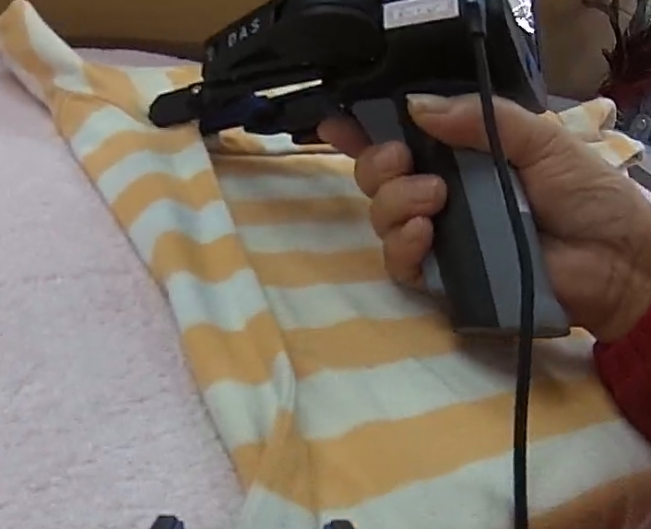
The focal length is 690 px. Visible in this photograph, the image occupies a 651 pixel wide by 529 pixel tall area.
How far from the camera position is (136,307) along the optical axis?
23.9 centimetres

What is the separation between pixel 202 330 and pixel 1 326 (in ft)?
0.225

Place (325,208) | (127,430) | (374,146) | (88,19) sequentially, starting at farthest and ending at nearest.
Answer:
1. (88,19)
2. (325,208)
3. (374,146)
4. (127,430)

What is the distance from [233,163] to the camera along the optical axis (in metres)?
0.357

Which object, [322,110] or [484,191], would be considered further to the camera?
[322,110]

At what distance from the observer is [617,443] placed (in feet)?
0.779

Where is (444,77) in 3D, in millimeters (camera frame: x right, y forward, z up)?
(51, 280, 79)

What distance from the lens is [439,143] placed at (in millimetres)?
272

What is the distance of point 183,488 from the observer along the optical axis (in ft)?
0.575

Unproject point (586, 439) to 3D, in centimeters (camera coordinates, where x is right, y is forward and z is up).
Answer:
(9.7, 23.3, -6.1)

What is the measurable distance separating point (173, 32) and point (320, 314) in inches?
13.82

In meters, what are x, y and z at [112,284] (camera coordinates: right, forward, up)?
(-0.079, 0.247, -0.006)

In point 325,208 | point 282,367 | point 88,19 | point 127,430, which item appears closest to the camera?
point 127,430

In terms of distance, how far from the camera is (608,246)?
0.842 ft

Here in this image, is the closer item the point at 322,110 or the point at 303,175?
the point at 322,110

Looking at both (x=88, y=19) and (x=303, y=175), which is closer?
(x=303, y=175)

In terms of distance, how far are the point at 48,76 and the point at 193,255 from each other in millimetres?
203

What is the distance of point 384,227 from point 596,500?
135mm

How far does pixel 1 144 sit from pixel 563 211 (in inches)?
10.67

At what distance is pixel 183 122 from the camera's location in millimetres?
341

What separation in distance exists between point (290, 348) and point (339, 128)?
12.4cm

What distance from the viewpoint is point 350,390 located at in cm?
22.1

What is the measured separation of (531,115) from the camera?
0.262 meters
